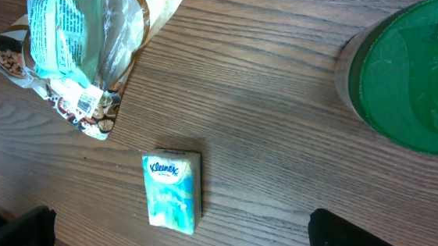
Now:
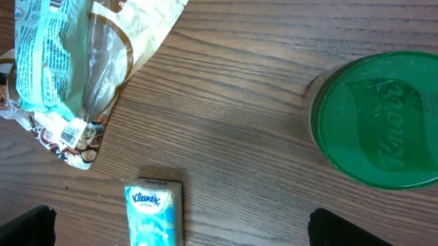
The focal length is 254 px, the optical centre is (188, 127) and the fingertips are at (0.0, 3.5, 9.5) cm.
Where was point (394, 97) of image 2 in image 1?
out of view
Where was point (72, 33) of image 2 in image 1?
out of view
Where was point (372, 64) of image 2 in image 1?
[434, 5]
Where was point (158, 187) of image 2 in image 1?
[176, 157]
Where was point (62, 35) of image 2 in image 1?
out of view
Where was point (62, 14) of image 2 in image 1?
out of view
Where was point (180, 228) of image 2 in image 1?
[198, 199]
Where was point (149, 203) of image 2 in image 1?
[167, 173]
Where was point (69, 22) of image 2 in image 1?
out of view
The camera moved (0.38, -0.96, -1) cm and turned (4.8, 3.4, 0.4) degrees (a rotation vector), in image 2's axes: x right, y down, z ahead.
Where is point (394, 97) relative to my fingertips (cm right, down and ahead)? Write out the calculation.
In image 1: out of view, so can't triangulate
Depth ≈ 11.4 cm
Right of the camera ≈ 9.4 cm
Down from the camera ≈ -1.4 cm
From the fingertips = (right, down, depth) - fingertips = (9.4, -1.4, 11.4) - (0.0, 3.5, 9.5) = (9.4, -4.9, 1.9) cm
Between the fingers? no
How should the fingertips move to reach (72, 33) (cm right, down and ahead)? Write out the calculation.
In image 1: out of view, so can't triangulate
Depth ≈ 20.6 cm
Right of the camera = (x - centre x) × depth / focal length = (72 - 188) × 20.6 / 254 = -9.4 cm
Down from the camera = (y - centre y) × depth / focal length = (33 - 127) × 20.6 / 254 = -7.6 cm
From the fingertips = (right, down, depth) - fingertips = (-9.4, -7.6, 20.6) - (0.0, 3.5, 9.5) = (-9.4, -11.1, 11.1) cm
Between the fingers? no
